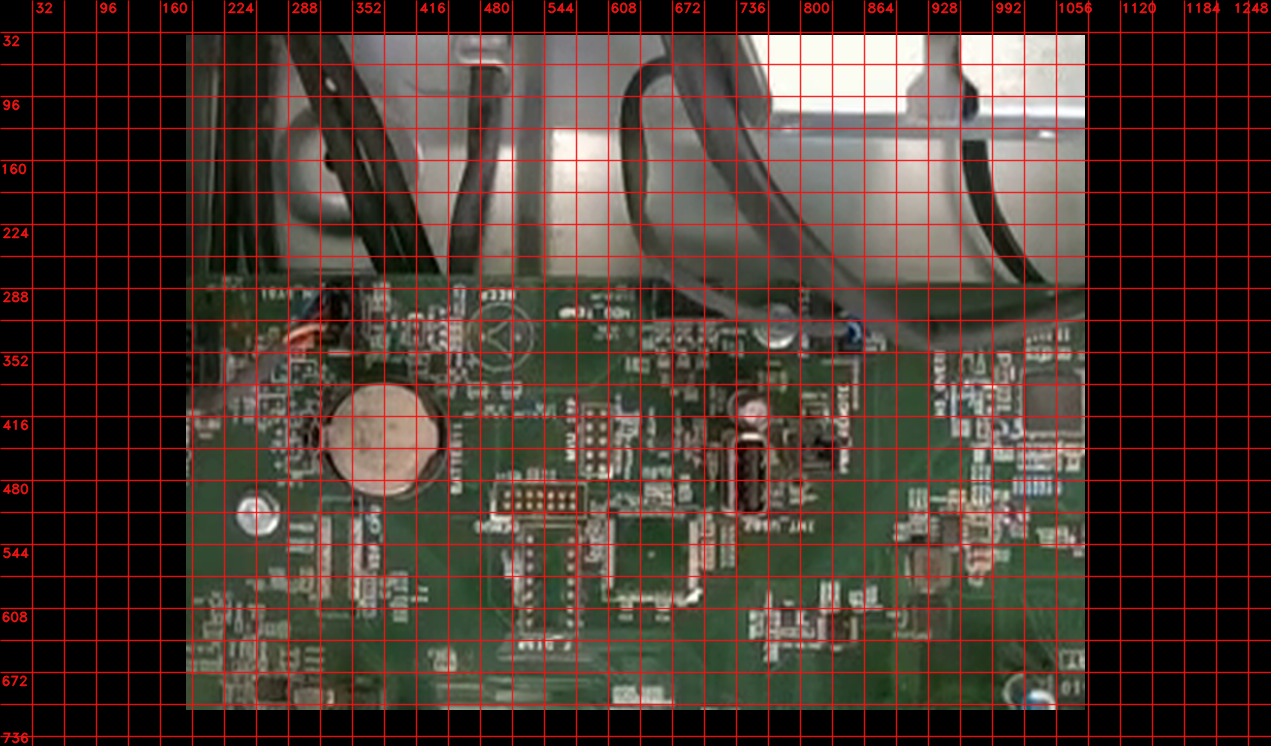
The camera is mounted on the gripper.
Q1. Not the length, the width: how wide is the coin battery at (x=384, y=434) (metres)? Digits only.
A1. 0.019

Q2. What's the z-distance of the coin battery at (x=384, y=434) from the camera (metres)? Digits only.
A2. 0.201

